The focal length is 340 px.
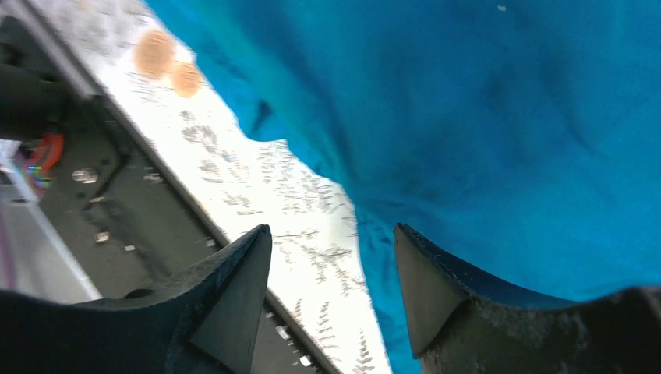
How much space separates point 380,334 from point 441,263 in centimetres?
14.6

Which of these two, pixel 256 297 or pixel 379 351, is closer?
pixel 256 297

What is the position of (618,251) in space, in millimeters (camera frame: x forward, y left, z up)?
(174, -149, -31)

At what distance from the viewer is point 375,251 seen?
0.223 m

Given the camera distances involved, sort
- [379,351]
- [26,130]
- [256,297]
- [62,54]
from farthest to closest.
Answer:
[62,54] → [26,130] → [379,351] → [256,297]

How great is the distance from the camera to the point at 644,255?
0.558 ft

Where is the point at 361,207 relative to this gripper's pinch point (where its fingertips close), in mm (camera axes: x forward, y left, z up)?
(72, -19, 7)

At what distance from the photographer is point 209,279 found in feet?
0.285

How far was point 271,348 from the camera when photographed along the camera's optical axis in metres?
0.248

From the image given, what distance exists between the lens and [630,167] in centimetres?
16.9

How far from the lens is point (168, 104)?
0.899ft

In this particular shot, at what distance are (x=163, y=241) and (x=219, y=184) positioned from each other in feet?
0.232

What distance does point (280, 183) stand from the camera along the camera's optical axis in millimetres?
246

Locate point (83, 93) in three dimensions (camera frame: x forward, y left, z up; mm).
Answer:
(297, 223, 86)

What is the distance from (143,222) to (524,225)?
0.282 meters

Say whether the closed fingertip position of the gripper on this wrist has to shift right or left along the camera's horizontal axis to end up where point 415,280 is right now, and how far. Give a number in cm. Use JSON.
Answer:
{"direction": "right", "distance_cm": 2.8}

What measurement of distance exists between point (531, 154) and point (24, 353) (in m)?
0.205

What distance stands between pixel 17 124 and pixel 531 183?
1.247 ft

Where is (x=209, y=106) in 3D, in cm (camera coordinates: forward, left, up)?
(26.2, 9.7, 6.6)

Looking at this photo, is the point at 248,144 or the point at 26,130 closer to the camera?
the point at 248,144

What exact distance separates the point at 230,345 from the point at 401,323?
6.00 inches

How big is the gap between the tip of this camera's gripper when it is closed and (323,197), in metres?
0.088

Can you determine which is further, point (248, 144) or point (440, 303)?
point (248, 144)

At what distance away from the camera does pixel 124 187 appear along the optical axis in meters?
0.286

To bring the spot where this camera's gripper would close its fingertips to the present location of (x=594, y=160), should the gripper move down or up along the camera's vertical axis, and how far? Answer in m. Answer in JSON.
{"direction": "up", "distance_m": 0.034}

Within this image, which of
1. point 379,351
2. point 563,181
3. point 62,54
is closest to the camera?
point 563,181

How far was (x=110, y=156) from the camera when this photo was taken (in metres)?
0.283
